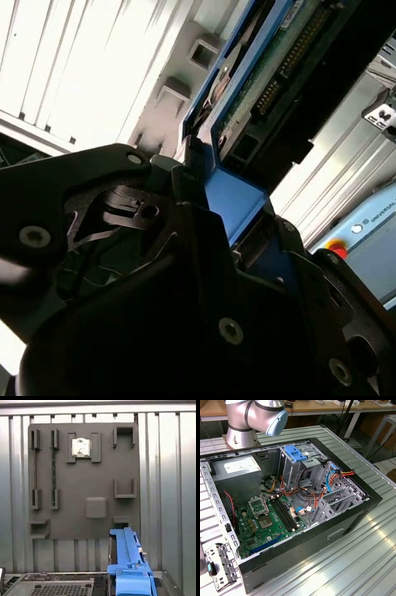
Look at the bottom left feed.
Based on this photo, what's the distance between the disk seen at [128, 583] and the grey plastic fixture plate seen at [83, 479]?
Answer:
364 millimetres
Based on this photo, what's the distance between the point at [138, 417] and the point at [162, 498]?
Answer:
162 millimetres
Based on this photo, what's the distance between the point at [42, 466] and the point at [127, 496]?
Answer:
169 millimetres
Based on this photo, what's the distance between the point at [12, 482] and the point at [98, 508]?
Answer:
229 millimetres
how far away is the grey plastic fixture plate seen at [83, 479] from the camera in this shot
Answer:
481 millimetres
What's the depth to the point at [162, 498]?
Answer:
487 millimetres
